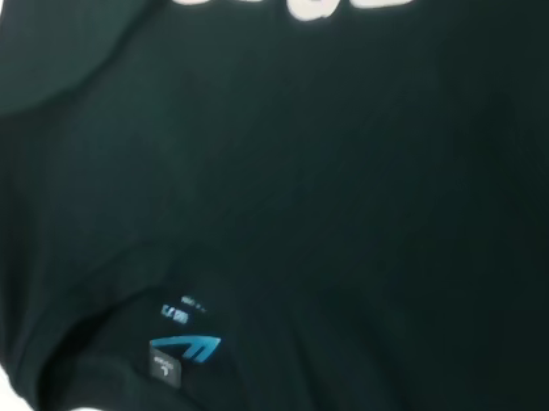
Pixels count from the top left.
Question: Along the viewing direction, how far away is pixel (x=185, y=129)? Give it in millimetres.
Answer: 355 millimetres

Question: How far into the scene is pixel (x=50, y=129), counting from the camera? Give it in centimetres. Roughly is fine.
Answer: 44 centimetres

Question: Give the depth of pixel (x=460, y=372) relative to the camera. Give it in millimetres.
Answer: 236 millimetres

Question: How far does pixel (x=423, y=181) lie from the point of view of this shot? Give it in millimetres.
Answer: 257 millimetres

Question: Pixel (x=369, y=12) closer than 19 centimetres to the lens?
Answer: no

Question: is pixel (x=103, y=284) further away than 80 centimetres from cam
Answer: no

